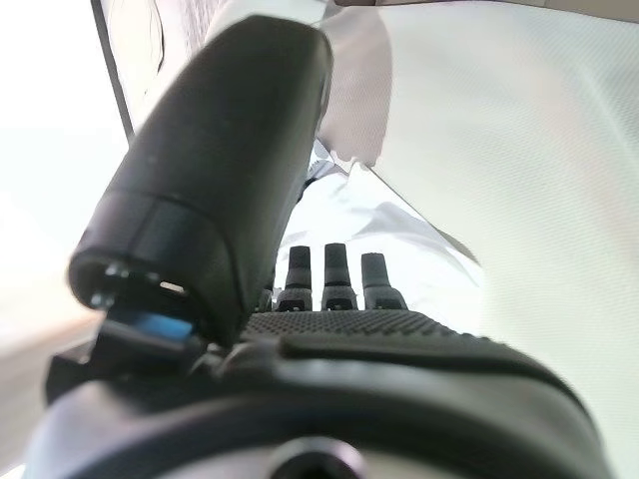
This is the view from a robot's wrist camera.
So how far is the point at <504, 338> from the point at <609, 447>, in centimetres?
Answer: Around 12.9 centimetres.
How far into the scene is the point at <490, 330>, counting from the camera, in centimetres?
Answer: It's about 33.4 centimetres away.
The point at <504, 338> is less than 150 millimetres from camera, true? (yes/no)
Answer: No.
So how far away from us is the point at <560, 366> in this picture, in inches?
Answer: It's roughly 11.8 inches from the lens.
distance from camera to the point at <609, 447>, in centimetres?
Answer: 28.1 centimetres or so.
